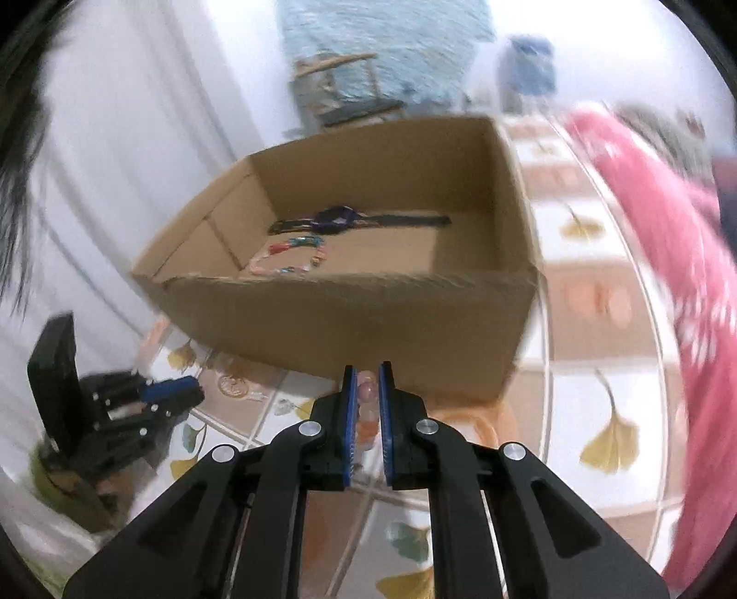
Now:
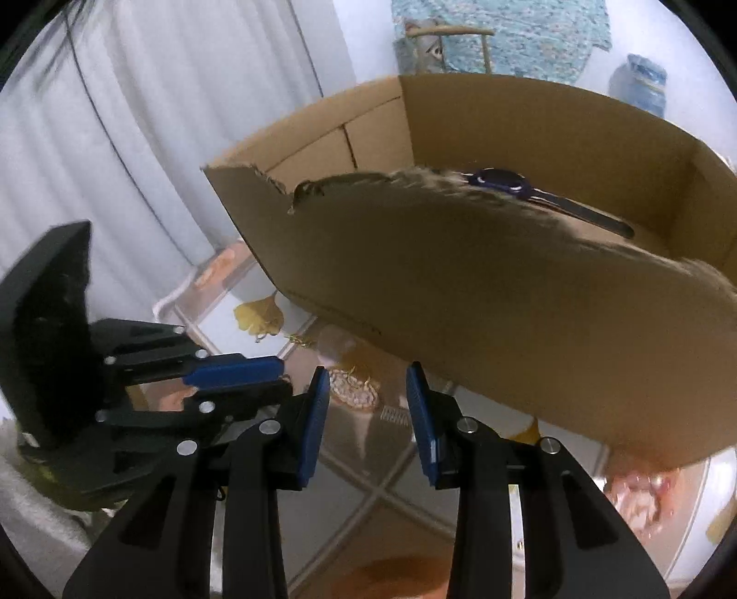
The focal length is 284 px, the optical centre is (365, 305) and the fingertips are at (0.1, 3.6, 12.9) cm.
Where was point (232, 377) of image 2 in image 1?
[166, 391]
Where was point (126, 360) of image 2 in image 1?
[104, 394]
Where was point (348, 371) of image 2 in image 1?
[230, 376]
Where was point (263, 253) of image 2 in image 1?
[176, 318]
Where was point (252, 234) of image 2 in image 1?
[166, 307]
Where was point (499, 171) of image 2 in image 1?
[331, 209]
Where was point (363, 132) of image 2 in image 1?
[226, 212]
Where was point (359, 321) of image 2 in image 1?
[237, 346]
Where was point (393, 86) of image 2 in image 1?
[244, 168]
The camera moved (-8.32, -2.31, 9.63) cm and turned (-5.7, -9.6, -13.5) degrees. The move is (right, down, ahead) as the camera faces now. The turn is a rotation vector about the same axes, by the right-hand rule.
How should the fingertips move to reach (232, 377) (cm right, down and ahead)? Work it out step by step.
Match in image 1: (166, 391)
Lens distortion: too large to triangulate
Estimated depth ≈ 14.3 cm
Right of the camera ≈ -7.4 cm
Down from the camera ≈ 4.0 cm
Offset = (right, down, depth) − fingertips = (-7.4, 4.0, 14.3) − (0.1, 3.6, 12.9) = (-7.5, 0.4, 1.4) cm
Between the fingers? no
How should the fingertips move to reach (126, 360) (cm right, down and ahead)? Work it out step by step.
Match in image 1: (104, 394)
Lens distortion: large, but it mostly cancels out here
With the camera's turn undone = (104, 394) rotated by (5.7, 9.6, 13.5) degrees = (175, 306)
Disparity in y = 306 − 360 = -54 px
Pixels from centre = 306 − 305 = 1 px
Depth = (focal length × move down − pixels from centre × move ahead) ÷ disparity = (284 × (-2.31) − 1 × 9.63) ÷ (-54) = (-656.04 − 9.63) ÷ (-54) = -665.67 ÷ (-54) = 12.3 cm
Right of the camera ≈ -14.3 cm
Down from the camera ≈ 3.3 cm
Offset = (right, down, depth) − fingertips = (-14.3, 3.3, 12.3) − (0.1, 3.6, 12.9) = (-14.4, -0.3, -0.6) cm
Between the fingers? no
